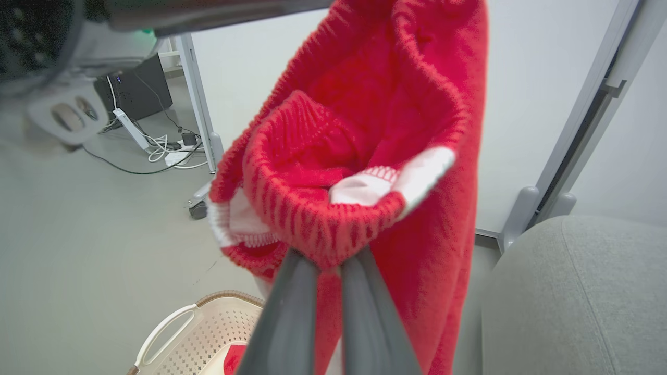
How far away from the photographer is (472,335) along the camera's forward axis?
1.791 feet

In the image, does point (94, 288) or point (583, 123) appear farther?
point (94, 288)

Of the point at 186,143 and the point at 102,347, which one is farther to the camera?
the point at 186,143

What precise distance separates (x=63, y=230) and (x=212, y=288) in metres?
0.63

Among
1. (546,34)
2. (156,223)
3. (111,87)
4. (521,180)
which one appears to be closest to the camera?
(546,34)

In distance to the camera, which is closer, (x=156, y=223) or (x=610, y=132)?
(x=610, y=132)

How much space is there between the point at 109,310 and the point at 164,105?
1746 millimetres

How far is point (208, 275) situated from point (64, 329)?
32.6cm

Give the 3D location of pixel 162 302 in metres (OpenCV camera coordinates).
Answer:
(-0.411, 0.285, 0.607)

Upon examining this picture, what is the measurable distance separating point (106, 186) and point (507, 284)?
4.509 feet

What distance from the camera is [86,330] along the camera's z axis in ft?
1.79

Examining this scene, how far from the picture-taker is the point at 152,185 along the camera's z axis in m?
1.03

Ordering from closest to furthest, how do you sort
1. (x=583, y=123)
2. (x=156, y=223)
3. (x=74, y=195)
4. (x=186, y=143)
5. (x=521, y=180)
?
1. (x=583, y=123)
2. (x=521, y=180)
3. (x=156, y=223)
4. (x=74, y=195)
5. (x=186, y=143)

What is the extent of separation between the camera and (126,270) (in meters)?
0.68

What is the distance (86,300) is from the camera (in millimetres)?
609

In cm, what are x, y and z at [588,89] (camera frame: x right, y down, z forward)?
(50.5, -18.9, 47.0)

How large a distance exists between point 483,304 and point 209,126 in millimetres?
920

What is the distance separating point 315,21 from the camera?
586 mm

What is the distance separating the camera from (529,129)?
0.54 metres

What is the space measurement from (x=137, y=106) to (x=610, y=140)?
2.25 m

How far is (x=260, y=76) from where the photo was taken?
2.310 ft

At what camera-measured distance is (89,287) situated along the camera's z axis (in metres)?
0.64

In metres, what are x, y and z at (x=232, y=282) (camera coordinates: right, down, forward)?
(-0.255, 0.251, 0.658)
